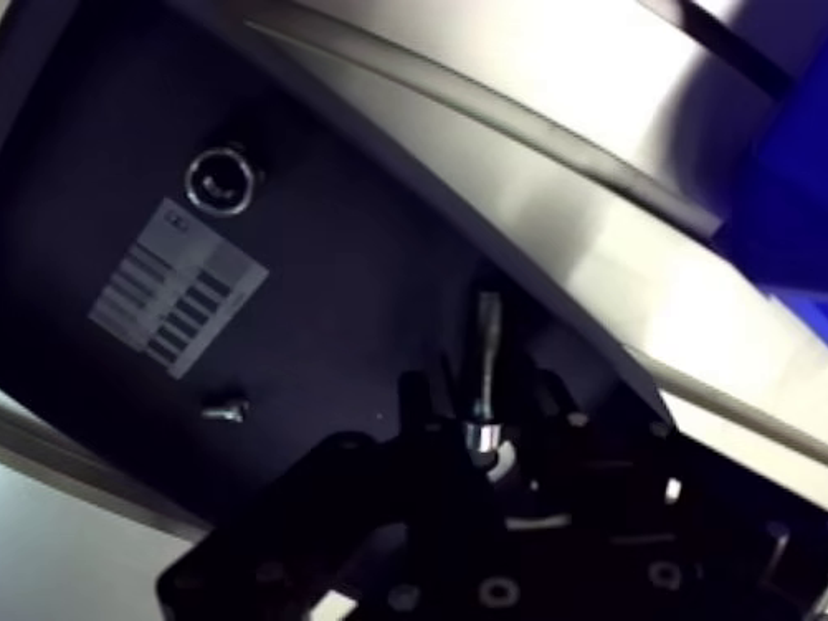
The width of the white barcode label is 36 millimeters.
